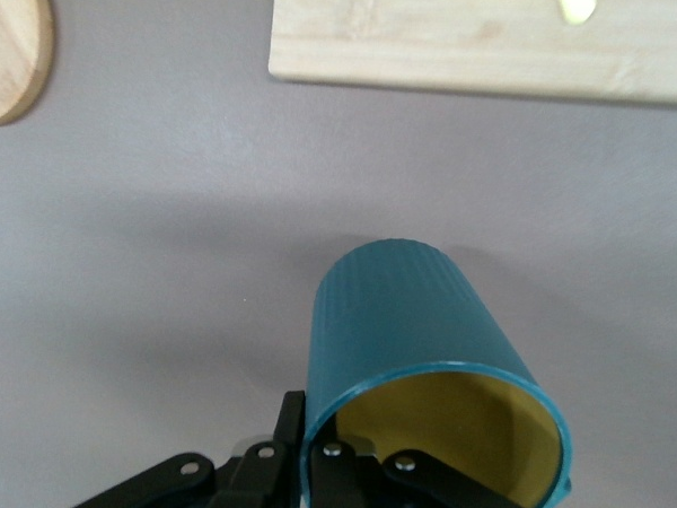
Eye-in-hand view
viewer distance to the cup at (428, 358):
12.2 cm
depth order pixel (296, 174) vs pixel (500, 412) - farther:
pixel (296, 174)
farther target (pixel (158, 105), pixel (544, 283)):
pixel (158, 105)
camera range to pixel (278, 474):
10.7 cm
